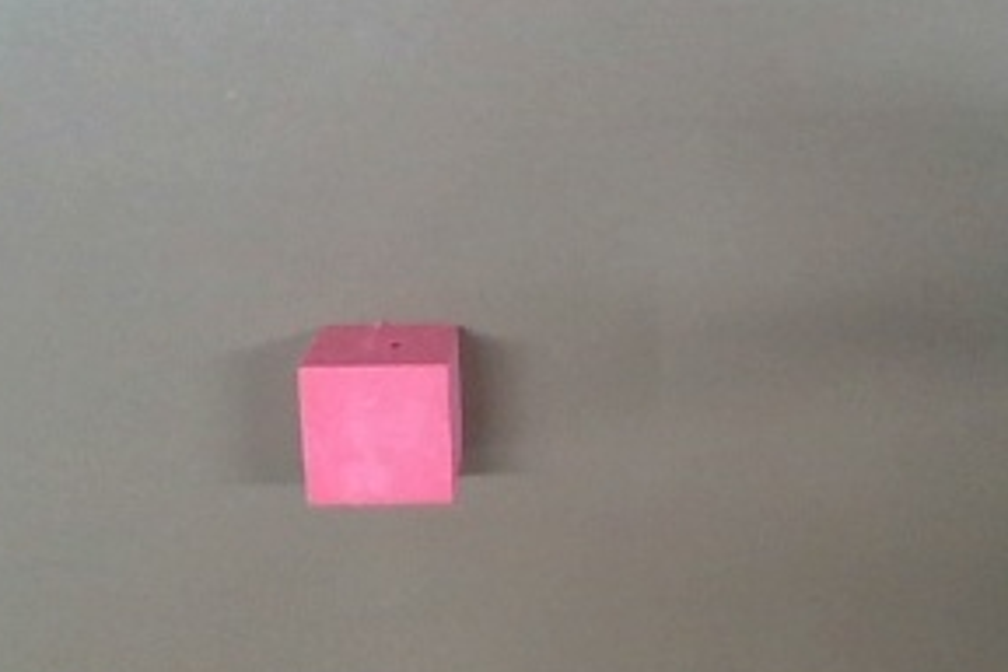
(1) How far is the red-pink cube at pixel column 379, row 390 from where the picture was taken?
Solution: Somewhere near 539 mm.
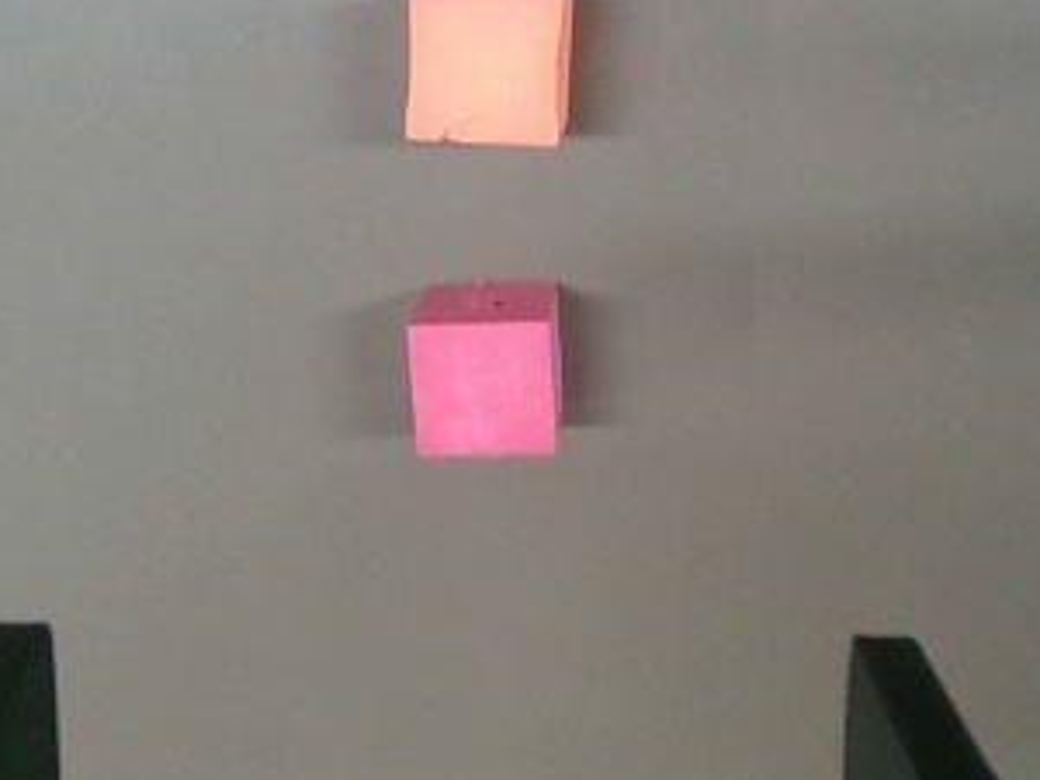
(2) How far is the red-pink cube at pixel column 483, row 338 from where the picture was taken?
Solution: Somewhere near 558 mm.
